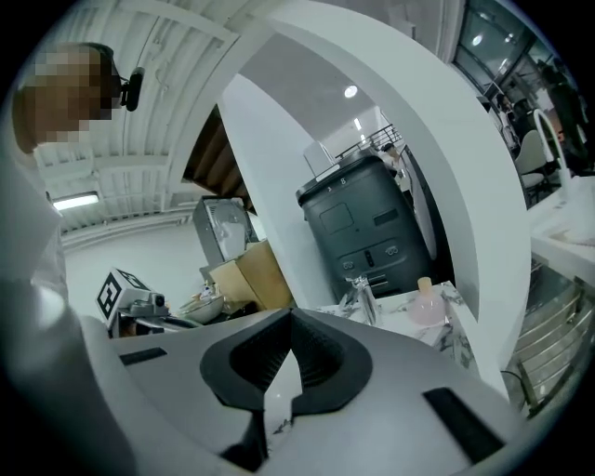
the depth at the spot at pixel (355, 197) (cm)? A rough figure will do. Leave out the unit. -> 64
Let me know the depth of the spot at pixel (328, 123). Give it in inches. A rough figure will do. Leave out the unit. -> 160
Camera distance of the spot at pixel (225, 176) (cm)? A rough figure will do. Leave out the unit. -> 210
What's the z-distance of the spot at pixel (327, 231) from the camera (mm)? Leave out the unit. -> 750
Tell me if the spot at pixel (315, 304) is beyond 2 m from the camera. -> No
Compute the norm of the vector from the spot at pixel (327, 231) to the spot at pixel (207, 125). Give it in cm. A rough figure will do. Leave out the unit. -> 188
